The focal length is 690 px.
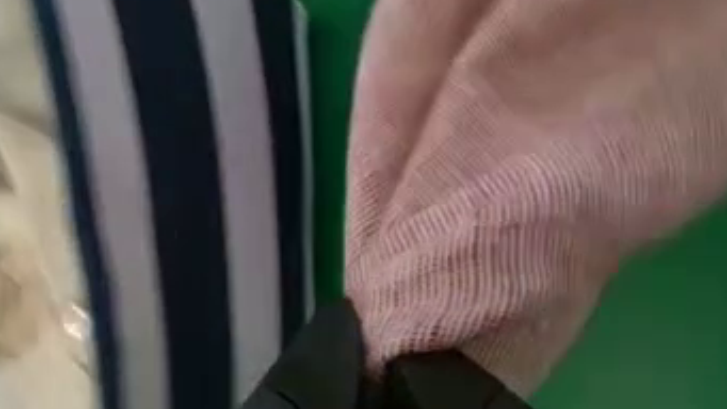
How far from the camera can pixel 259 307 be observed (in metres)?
0.309

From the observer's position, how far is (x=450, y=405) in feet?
0.238

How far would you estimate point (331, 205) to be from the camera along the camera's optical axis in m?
0.437

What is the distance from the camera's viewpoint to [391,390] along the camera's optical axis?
8.5 centimetres

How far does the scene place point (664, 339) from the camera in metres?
0.349

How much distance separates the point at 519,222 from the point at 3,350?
0.265 meters

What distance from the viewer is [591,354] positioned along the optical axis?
0.364 metres

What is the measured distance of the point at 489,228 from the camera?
4.05 inches

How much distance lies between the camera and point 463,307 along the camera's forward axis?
9.6cm

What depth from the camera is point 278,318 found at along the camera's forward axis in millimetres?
335

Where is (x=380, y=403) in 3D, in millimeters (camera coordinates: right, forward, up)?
(2, 90, -26)

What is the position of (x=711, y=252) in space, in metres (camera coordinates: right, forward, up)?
(0.159, 0.338, -0.023)

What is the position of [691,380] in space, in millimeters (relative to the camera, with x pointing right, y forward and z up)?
(154, 343, -84)
